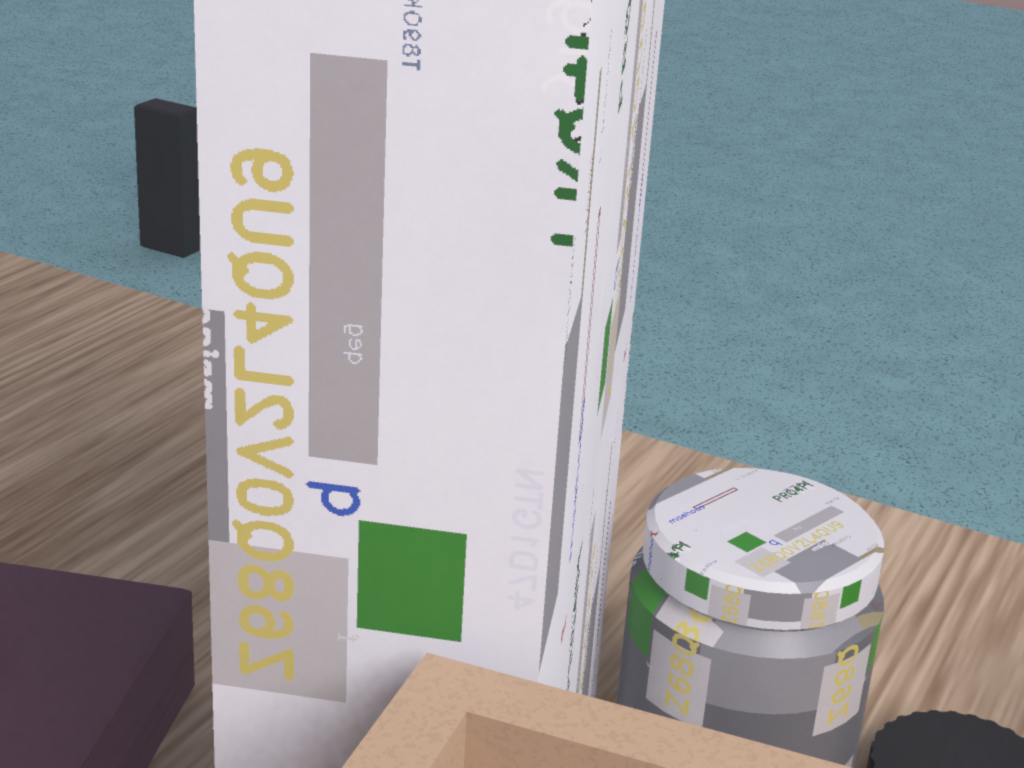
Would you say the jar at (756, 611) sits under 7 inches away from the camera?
Nope.
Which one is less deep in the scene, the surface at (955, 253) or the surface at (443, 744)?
Going with the surface at (443, 744).
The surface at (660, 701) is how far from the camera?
17.2 inches, roughly.
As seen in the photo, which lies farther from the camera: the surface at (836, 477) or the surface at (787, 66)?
The surface at (787, 66).
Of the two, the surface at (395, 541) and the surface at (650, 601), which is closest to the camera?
Going with the surface at (395, 541).
